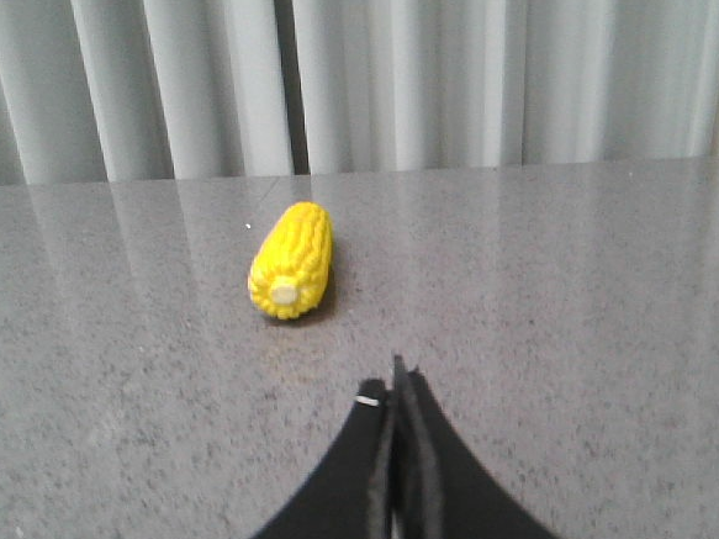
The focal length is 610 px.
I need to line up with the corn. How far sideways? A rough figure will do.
left 65 millimeters
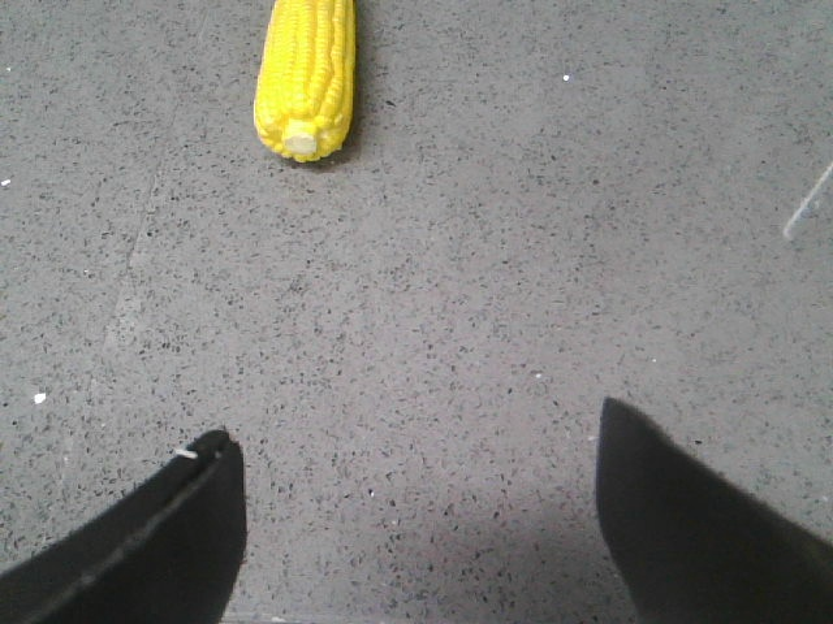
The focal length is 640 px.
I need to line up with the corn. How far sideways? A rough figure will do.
left 57 millimeters
